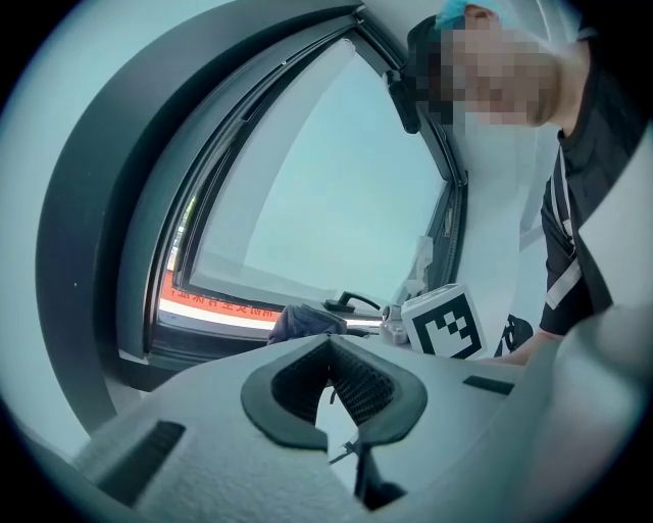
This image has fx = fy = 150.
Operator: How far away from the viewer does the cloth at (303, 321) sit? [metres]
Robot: Close to 0.170 metres.
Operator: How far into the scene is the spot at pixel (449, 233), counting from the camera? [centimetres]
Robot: Estimated at 61.7 centimetres.
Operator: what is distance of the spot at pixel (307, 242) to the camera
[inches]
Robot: Its depth is about 14.4 inches.
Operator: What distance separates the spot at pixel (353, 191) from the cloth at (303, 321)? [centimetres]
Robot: They're about 35.2 centimetres apart.
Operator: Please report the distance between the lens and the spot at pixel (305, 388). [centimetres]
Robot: The spot at pixel (305, 388) sits about 7.7 centimetres away.
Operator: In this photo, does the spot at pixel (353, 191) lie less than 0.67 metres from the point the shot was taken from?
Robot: yes
